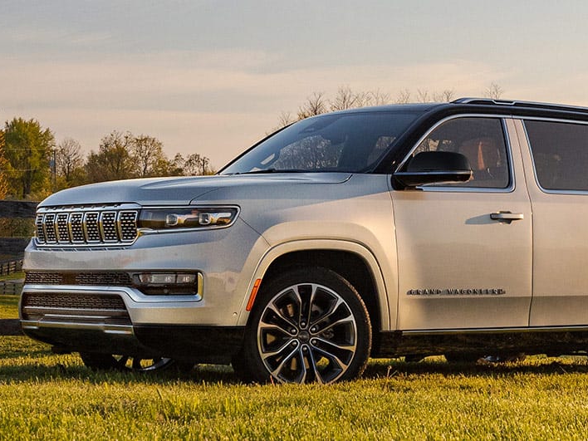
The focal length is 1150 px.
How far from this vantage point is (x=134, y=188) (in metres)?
7.03

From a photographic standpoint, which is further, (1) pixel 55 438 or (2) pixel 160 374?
(2) pixel 160 374

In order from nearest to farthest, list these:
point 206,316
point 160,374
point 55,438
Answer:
point 55,438 < point 206,316 < point 160,374

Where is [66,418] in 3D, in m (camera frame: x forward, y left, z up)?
(5.47, 1.05, -0.92)

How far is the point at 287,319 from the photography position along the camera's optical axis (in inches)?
276

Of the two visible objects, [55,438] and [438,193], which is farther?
[438,193]

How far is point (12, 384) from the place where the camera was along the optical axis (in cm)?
696

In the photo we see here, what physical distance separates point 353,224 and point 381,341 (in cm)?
86

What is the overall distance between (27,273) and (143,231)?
1365mm

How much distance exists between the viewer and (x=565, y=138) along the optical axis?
827 centimetres

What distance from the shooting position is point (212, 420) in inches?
213

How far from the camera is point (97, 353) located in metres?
8.36

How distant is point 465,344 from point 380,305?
0.82 m

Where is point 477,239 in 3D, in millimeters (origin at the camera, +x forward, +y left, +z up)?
(7530, -1217, -127)

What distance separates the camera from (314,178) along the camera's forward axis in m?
7.23

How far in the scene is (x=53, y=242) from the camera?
296 inches

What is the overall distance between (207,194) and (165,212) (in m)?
0.26

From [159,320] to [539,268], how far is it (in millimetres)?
2726

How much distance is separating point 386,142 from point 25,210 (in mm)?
5293

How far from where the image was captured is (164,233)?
675 cm

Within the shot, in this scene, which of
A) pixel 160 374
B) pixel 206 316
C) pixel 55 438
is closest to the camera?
pixel 55 438

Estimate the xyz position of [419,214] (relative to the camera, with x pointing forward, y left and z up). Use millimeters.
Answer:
(7308, -804, 37)

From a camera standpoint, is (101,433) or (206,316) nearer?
(101,433)
